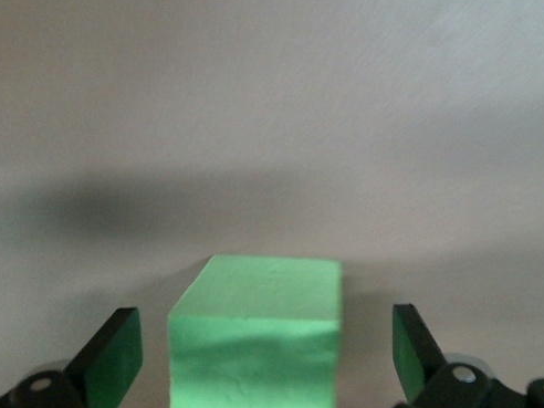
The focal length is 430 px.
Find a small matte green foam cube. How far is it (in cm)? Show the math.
Position in the image: (255, 324)
Opposite edges: (169, 337), (338, 337)
Size in pixels = 338 - 169 = 169 px
Real size: about 5.9 cm
Distance from the camera = focal length * real size / size in pixels = 430 * 5.9 / 169 = 15.0 cm
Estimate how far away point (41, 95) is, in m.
0.203
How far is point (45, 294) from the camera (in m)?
0.215
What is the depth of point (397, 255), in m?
0.202
